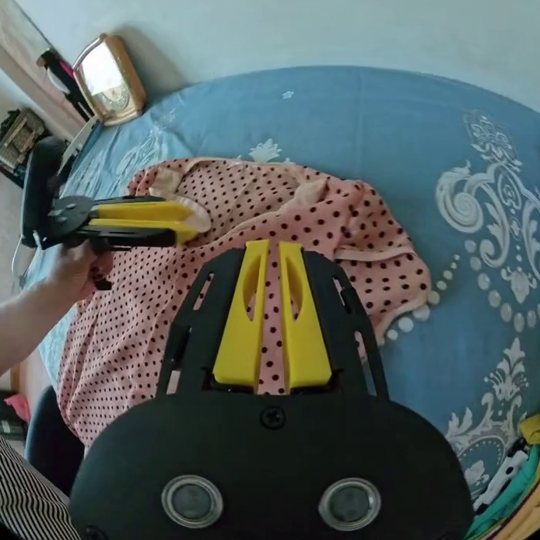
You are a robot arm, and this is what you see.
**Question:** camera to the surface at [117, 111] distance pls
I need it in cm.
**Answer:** 72.8 centimetres

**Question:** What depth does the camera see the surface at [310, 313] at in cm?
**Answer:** 8.0 centimetres

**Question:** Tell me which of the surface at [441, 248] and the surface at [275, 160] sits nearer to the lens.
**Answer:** The surface at [441, 248]

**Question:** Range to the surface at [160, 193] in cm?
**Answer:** 40.8 centimetres

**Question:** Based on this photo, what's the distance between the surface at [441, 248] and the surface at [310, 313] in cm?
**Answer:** 26.6 centimetres

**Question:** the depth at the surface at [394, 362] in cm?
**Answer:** 22.3 centimetres

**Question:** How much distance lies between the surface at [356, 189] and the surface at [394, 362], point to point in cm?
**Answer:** 21.4 centimetres

